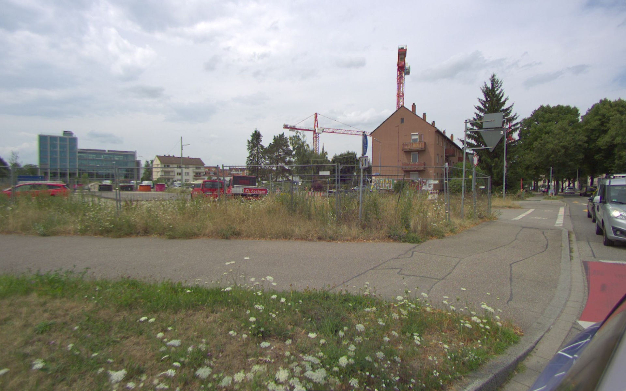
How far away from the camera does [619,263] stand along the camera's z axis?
6309mm

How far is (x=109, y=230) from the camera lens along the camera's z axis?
29.6ft

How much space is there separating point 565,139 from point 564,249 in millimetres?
61277

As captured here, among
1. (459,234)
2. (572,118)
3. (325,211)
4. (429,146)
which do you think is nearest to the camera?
(459,234)

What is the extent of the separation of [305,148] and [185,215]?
208 feet

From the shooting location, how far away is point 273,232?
28.0 ft

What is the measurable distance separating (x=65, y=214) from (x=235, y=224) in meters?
5.48

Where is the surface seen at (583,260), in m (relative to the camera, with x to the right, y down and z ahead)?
(5.66, 1.37, 6.67)

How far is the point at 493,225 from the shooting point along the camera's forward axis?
11077mm

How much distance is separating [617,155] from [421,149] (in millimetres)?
39487

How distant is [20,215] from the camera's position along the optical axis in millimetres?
9396

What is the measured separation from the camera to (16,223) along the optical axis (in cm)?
946

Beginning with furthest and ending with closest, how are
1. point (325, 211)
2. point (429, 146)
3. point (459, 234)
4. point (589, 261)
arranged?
point (429, 146), point (325, 211), point (459, 234), point (589, 261)

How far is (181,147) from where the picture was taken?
5380 cm

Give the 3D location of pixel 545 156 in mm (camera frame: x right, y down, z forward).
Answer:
(40665, -5803, 55598)

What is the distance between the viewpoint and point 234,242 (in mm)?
7778

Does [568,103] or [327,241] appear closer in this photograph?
[327,241]

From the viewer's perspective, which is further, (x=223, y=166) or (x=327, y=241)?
(x=223, y=166)

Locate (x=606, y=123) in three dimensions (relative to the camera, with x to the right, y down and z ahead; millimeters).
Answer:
(52812, -11564, 57425)

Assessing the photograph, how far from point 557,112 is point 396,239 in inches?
2926

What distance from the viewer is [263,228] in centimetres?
870

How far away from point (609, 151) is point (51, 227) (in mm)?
78849

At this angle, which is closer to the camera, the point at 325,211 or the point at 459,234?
the point at 459,234
